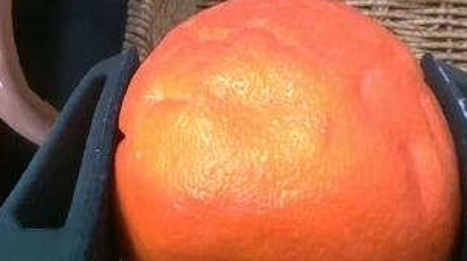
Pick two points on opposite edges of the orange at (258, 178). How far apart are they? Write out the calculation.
True size ≈ 6.1 cm
Endpoints: (116, 195), (454, 157)
Size in the image = √((454 − 116)² + (195 − 157)²) = 340 px
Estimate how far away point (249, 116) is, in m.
0.08
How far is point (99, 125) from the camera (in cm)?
9.6
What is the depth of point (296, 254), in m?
0.08
